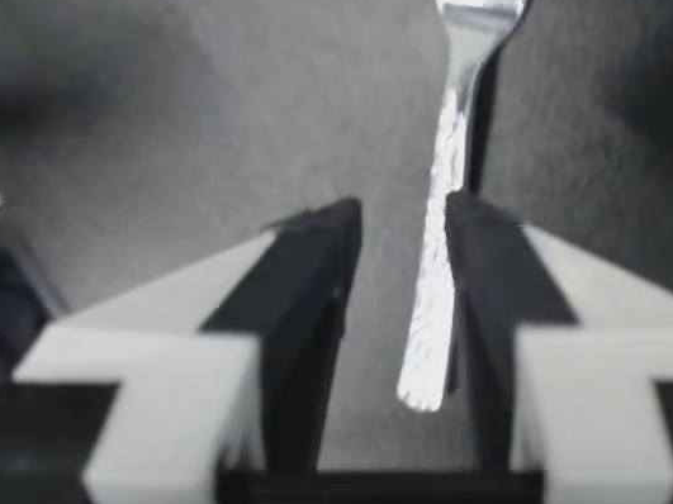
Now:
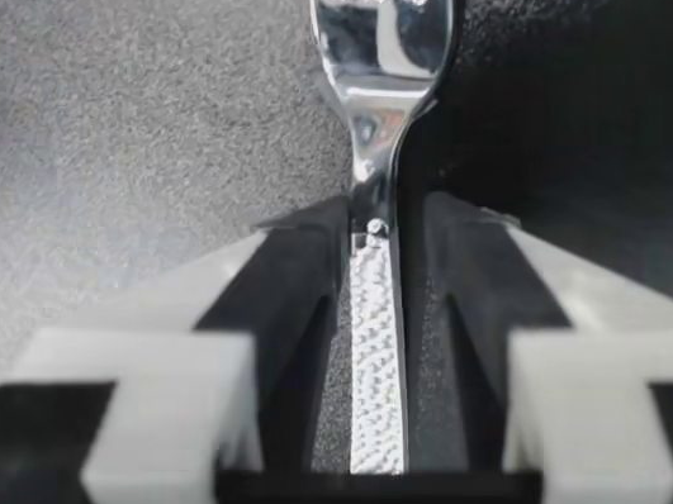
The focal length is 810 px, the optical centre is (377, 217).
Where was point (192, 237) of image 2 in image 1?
[297, 129]
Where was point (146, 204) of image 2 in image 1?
[269, 105]
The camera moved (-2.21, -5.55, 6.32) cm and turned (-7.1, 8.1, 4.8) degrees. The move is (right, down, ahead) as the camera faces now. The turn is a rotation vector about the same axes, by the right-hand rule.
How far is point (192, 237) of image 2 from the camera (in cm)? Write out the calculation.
Match in image 1: (297, 129)
Lens distortion: small
Corrected for the turn = (297, 129) rotated by (7.1, -8.1, -4.8) degrees = (164, 34)
Shift in y = 34 - 237 = -203 px
Pixels from centre = 34 - 217 = -183 px
Depth = (focal length * move down - pixels from centre * move ahead) / shift = (810 * (-5.55) - (-183) * 6.32) / (-203) = (-4495.5 - (-1156.56)) / (-203) = -3338.94 / (-203) = 16.4 cm
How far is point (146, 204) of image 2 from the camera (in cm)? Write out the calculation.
Match in image 1: (269, 105)
Lens distortion: small
Corrected for the turn = (269, 105) rotated by (7.1, -8.1, -4.8) degrees = (131, 10)
Shift in y = 10 - 204 = -194 px
Pixels from centre = 10 - 217 = -207 px
Depth = (focal length * move down - pixels from centre * move ahead) / shift = (810 * (-5.55) - (-207) * 6.32) / (-194) = (-4495.5 - (-1308.24)) / (-194) = -3187.26 / (-194) = 16.4 cm
